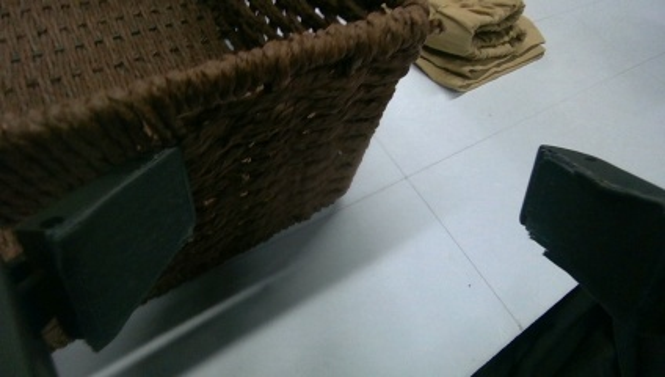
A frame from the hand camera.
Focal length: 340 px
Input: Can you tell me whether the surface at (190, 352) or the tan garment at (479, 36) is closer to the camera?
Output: Looks like the surface at (190, 352).
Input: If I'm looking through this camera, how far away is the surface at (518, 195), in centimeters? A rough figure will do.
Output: Its depth is about 23 cm.
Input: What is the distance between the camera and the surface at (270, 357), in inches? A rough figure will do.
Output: Roughly 6 in.
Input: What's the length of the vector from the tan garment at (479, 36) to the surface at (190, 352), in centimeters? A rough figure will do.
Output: ~30 cm
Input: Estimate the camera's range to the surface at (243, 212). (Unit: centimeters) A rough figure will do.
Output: That's 15 cm.
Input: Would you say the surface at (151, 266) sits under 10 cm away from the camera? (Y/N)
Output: Y
